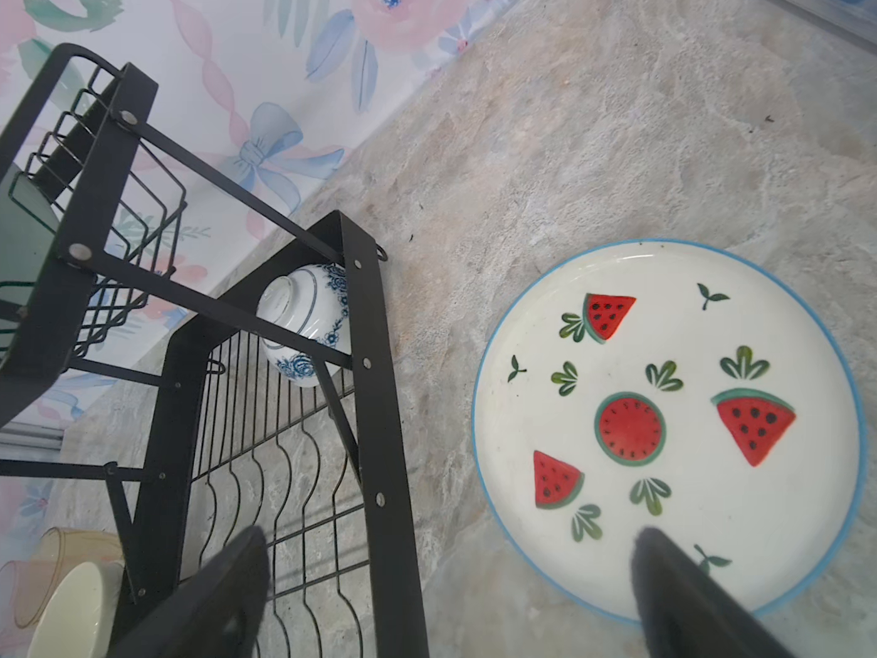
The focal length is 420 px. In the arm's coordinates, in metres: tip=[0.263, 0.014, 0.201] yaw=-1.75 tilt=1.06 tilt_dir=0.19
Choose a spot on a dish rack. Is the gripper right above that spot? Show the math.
Dish rack: at (254, 454)
Spot straight below the gripper: (629, 545)
Error right in the image ≈ -0.367 m
Error up in the image ≈ 0.084 m
Image right, in the arm's axes = (cos(yaw), sin(yaw)) = (cos(-1.75), sin(-1.75)) = (-0.178, -0.984)
Image up, in the arm's axes = (-sin(yaw), cos(yaw)) = (0.984, -0.178)
Move = error right × image right + error up × image up = -0.367 × (-0.178, -0.984) + 0.084 × (0.984, -0.178) = (0.148, 0.346) m
Target = tip + move = (0.263, 0.014) + (0.148, 0.346) = (0.411, 0.360) m
Distance to move = √(0.148² + 0.346²) = 0.376 m
Lined up (within 0.02 m)? 0.376 ≥ 0.02, so no
